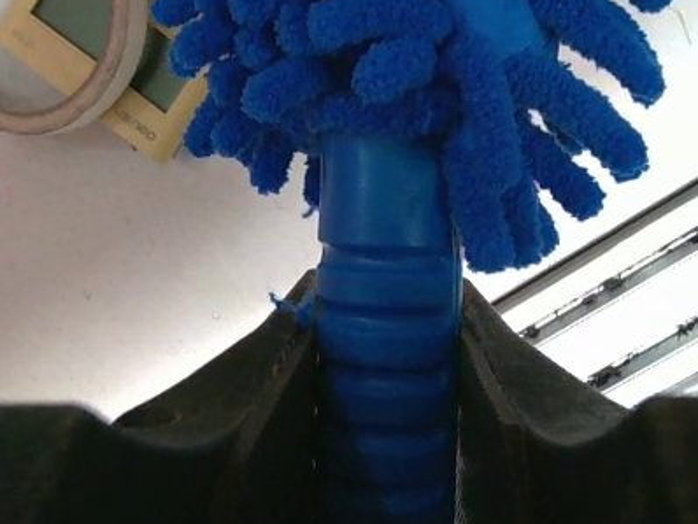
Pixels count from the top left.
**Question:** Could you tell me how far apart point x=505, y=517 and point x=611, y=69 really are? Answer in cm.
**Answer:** The distance is about 7.2 cm.

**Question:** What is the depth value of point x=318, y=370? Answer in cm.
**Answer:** I'd say 11.7 cm.

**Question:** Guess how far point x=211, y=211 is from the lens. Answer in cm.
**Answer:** About 26.8 cm from the camera.

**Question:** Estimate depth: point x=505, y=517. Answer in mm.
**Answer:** It's roughly 68 mm from the lens.

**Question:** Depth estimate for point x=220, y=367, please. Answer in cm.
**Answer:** Estimated at 9.8 cm.

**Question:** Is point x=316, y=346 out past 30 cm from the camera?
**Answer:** no

